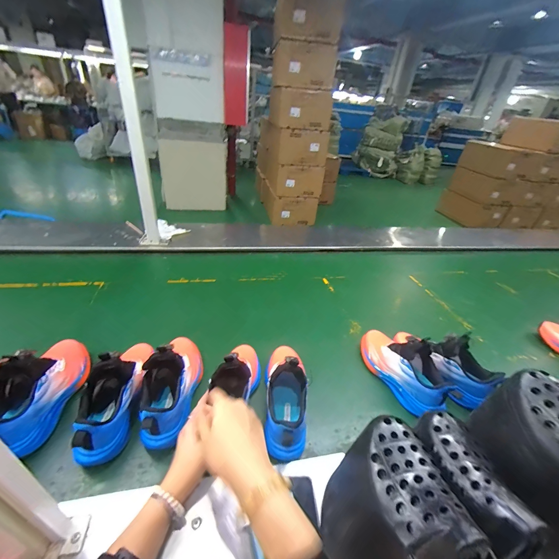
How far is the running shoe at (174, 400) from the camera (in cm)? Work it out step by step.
Edges: (176, 337), (166, 449)
True size parallel to the image plane ≈ 22.1 cm
Size in pixels = √((176 - 166)² + (449 - 337)²) = 112 px
Focal length ≈ 280 px
Distance from the camera = focal length · true size / size in pixels = 280 · 22.1 / 112 = 55.2 cm
